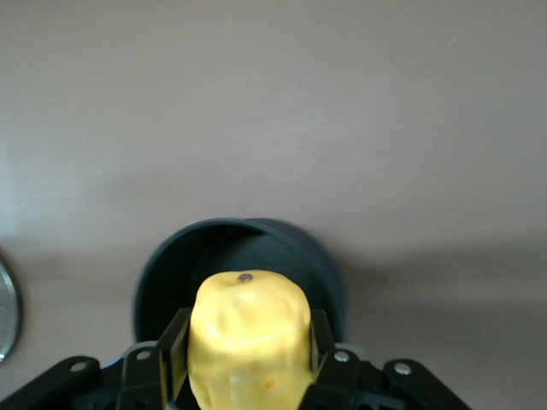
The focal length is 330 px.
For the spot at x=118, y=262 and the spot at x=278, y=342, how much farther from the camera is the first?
245 mm

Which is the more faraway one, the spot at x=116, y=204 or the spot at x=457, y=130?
the spot at x=116, y=204

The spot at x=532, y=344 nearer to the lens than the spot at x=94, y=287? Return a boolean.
true

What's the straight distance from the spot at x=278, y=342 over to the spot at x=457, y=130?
240 mm

